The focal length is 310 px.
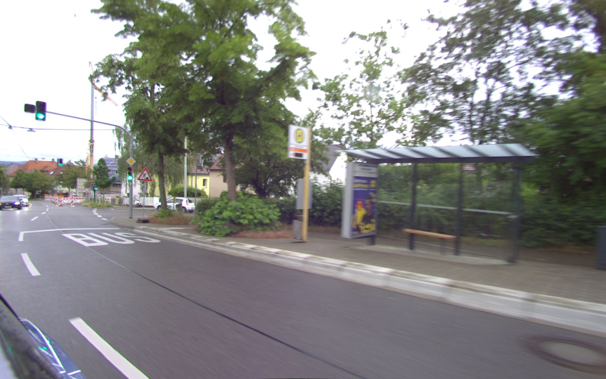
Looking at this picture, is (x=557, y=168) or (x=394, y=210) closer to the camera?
(x=557, y=168)

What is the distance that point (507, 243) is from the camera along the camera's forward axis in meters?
9.16

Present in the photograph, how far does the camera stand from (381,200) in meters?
9.39

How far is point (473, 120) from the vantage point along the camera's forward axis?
1041cm

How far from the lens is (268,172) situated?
1864cm

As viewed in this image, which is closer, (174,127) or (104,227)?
(104,227)

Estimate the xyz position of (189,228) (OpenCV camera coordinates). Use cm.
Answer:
(-486, 173, 1411)

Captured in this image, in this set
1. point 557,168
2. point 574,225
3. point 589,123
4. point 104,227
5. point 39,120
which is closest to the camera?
point 589,123

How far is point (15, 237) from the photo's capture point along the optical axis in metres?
11.0

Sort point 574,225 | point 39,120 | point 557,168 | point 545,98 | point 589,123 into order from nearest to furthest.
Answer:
point 589,123, point 574,225, point 557,168, point 545,98, point 39,120

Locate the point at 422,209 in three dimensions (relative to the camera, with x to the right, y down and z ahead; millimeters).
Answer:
(4264, 708, 10839)

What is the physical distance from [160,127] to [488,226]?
1549cm

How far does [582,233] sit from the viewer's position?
8225mm

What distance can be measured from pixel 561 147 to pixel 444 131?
125 inches

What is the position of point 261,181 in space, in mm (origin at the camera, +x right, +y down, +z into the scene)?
(-2353, -409, 19947)

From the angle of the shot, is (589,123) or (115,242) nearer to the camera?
(589,123)

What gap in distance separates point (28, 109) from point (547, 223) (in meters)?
22.8

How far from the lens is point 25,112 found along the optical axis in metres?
16.3

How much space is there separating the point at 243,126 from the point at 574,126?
10.4m

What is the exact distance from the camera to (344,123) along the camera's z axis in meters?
15.2

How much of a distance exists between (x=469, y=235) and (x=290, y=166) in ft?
36.7

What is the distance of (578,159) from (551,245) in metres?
2.31

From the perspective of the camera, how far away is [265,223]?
11.8 meters
